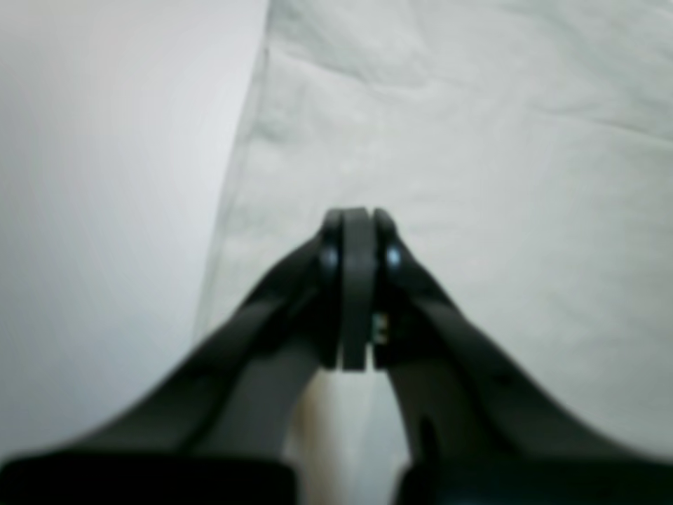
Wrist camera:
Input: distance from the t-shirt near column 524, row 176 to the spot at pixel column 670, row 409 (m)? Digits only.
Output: 0.164
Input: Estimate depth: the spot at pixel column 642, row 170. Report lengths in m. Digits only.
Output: 0.229
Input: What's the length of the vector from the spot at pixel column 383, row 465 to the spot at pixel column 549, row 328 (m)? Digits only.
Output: 0.118
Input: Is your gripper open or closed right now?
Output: Closed, or nearly so
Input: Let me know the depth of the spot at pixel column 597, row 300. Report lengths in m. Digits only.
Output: 0.217
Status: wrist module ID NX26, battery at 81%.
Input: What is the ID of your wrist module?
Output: My wrist module ID is NX26.
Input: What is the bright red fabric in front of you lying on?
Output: The fabric isn't bright red but a pale, whitish grey-green, and it's lying on a light-coloured surface.
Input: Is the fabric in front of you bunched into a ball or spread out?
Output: Spread out, mostly flat
